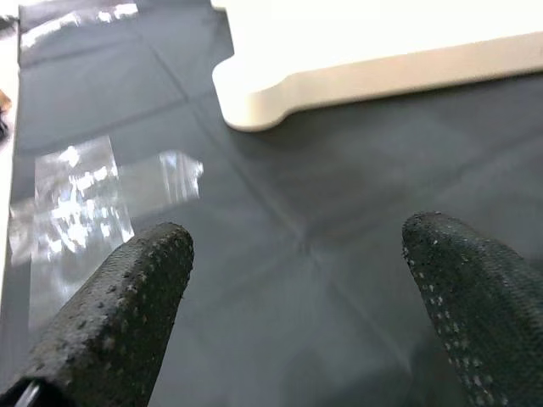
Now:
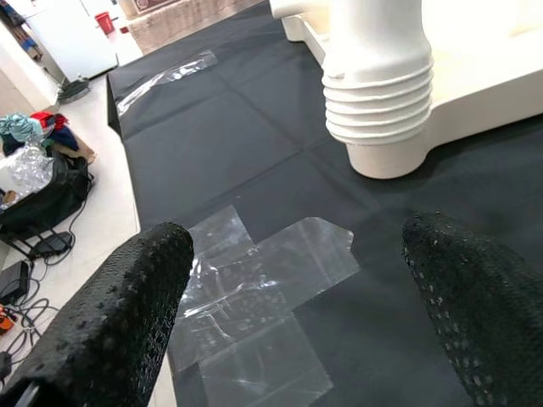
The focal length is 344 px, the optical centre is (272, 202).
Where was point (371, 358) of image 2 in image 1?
hidden
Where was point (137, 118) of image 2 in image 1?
[40, 51]
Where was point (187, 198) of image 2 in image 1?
[67, 127]
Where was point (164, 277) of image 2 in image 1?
on the gripper
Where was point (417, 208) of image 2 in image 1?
[260, 152]
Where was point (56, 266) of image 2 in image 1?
out of view
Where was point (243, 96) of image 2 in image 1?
[152, 48]
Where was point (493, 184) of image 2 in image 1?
[323, 141]
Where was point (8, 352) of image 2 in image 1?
out of view
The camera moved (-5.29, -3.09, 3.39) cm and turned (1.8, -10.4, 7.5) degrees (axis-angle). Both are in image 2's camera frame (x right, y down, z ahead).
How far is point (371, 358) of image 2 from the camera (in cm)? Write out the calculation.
Same point in image 1: hidden, so can't triangulate
Depth ≈ 14.8 cm
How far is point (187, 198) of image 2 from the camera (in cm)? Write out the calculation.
Same point in image 1: (67, 127)
Lens distortion: small
Without the rotation = (67, 127) rotated by (-1.8, 10.4, -7.5) degrees = (138, 165)
Shift in x = 138 - 187 = -49 px
Pixels from centre = 138 - 272 = -134 px
Depth = (focal length × move right - pixels from centre × move ahead) / shift = (344 × (-5.29) - (-134) × 3.39) / (-49) = (-1819.76 - (-454.26)) / (-49) = -1365.5 / (-49) = 27.9 cm
